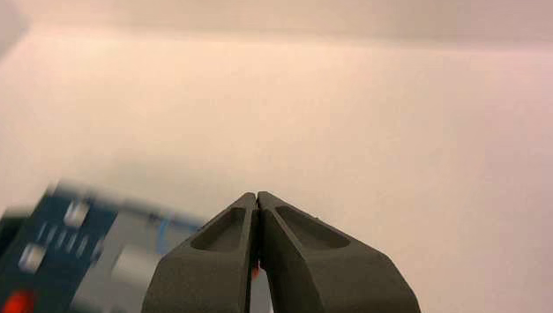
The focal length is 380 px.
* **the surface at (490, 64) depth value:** 0.539 meters
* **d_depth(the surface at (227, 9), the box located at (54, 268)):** 0.243 meters
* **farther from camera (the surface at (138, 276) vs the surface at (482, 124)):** The surface at (482, 124)
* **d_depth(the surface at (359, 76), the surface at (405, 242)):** 0.141 meters
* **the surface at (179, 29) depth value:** 0.674 meters
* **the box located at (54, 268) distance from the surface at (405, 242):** 0.367 meters
